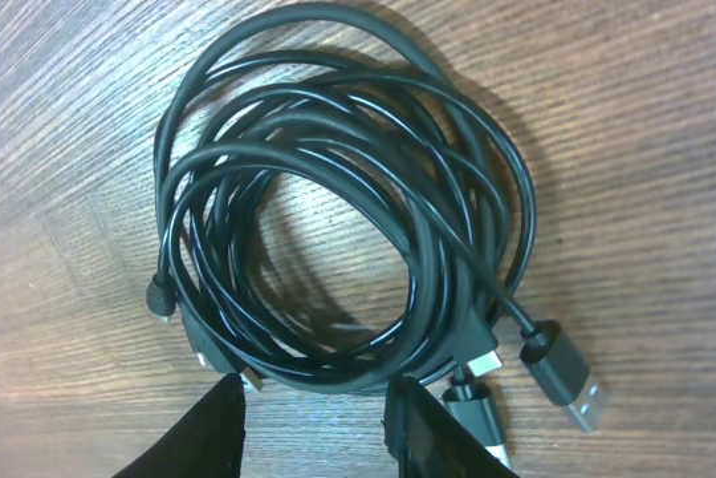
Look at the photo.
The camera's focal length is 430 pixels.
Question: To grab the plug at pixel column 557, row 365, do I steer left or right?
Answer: Right

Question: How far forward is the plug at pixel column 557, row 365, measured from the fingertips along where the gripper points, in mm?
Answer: Roughly 11 millimeters

